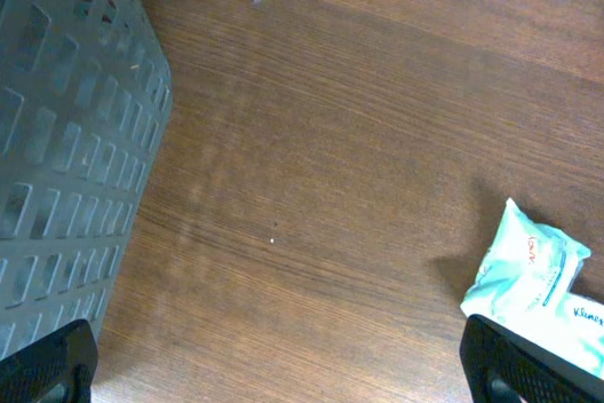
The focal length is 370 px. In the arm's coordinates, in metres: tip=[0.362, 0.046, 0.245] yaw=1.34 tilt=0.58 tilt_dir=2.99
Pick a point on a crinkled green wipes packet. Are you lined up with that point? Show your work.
Crinkled green wipes packet: pixel (533, 259)
Where the gripper would land: (295, 276)
Error right in the image ≈ 0.196 m
Error up in the image ≈ 0.017 m
Image right, in the arm's axes = (cos(yaw), sin(yaw)) = (cos(1.34), sin(1.34)) = (0.229, 0.973)
Image up, in the arm's axes = (-sin(yaw), cos(yaw)) = (-0.973, 0.229)
Move = error right × image right + error up × image up = 0.196 × (0.229, 0.973) + 0.017 × (-0.973, 0.229) = (0.028, 0.195) m
Goal = tip + move = (0.362, 0.046) + (0.028, 0.195) = (0.390, 0.241) m
Distance to move = √(0.028² + 0.195²) = 0.197 m
Lined up (within 0.02 m)? 0.197 ≥ 0.02, so no
